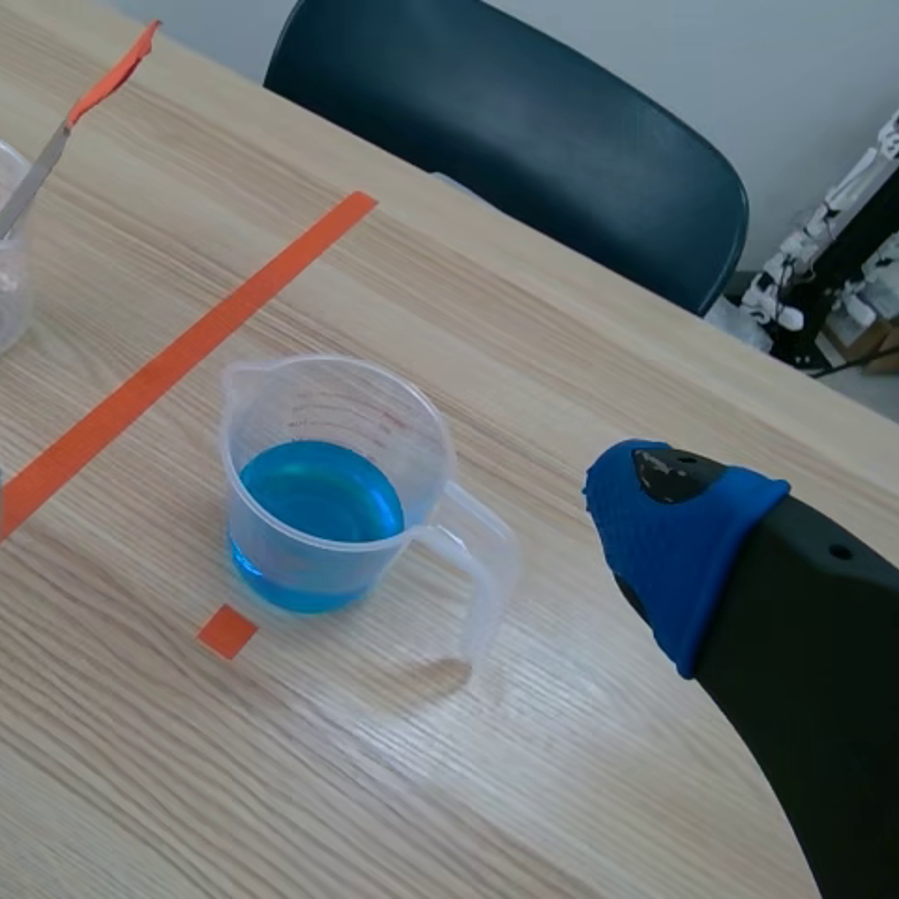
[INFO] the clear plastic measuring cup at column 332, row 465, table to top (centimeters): 8.8
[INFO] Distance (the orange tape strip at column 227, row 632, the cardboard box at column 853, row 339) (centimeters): 252.1
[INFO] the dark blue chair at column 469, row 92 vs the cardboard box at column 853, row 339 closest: dark blue chair
